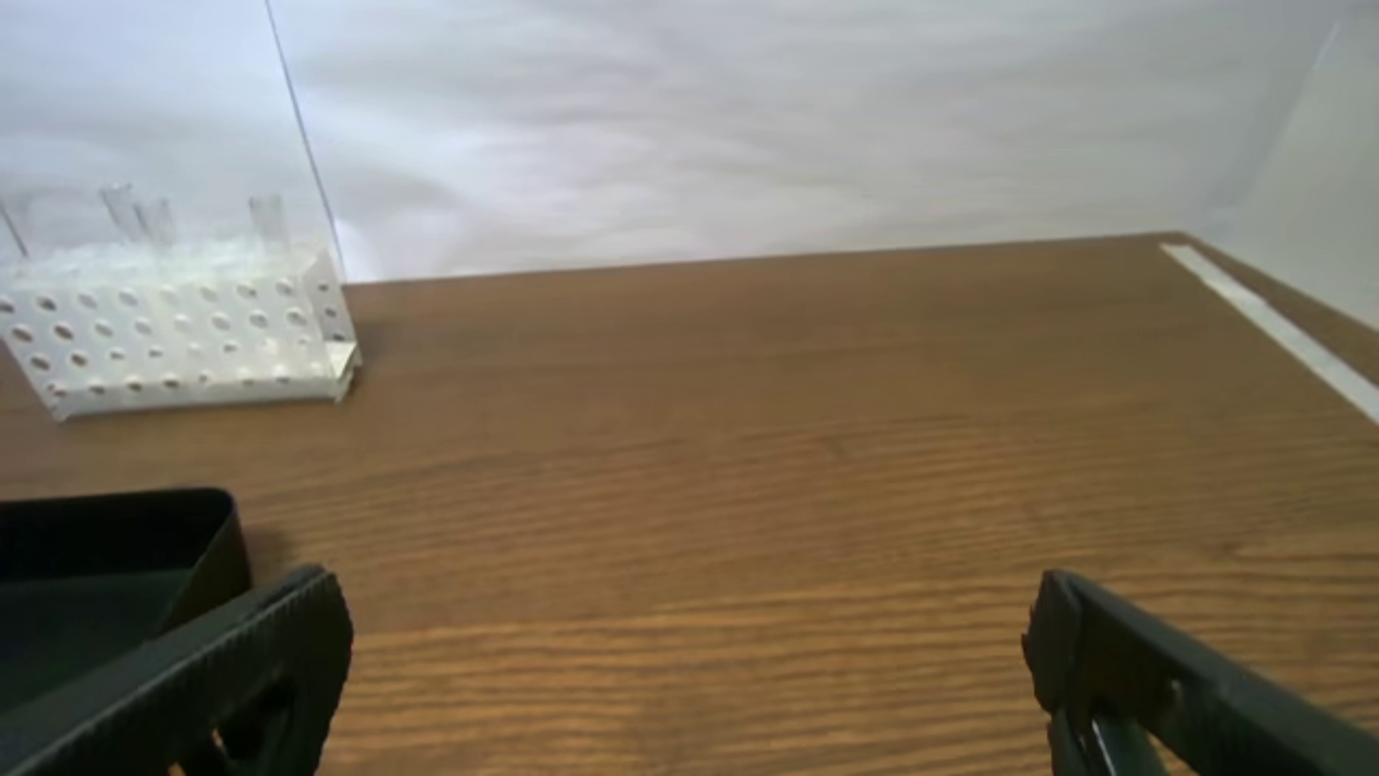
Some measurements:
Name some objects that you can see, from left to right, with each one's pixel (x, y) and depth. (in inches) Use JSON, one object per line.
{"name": "black plastic bin", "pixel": [87, 580], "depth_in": 12.7}
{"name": "white perforated rack", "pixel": [121, 326], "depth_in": 16.4}

